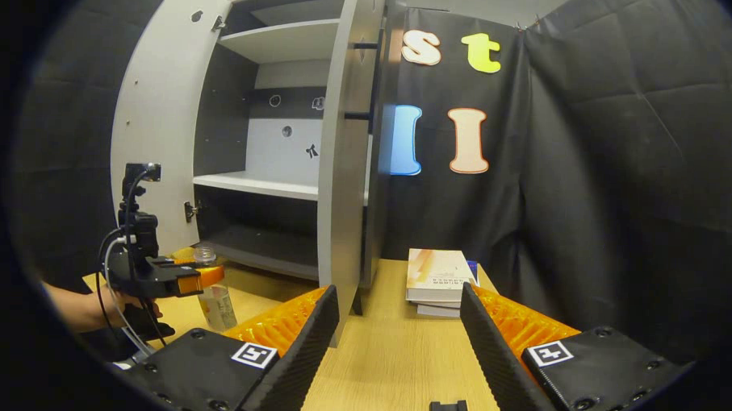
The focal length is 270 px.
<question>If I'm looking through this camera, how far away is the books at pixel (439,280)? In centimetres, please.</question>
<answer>~60.7cm</answer>
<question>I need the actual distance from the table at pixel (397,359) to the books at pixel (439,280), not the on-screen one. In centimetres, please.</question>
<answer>~25.2cm</answer>
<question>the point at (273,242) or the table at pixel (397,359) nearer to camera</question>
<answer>the table at pixel (397,359)</answer>
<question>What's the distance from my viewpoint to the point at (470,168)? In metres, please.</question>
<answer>~0.988m</answer>
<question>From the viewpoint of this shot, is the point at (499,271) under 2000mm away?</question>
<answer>yes</answer>
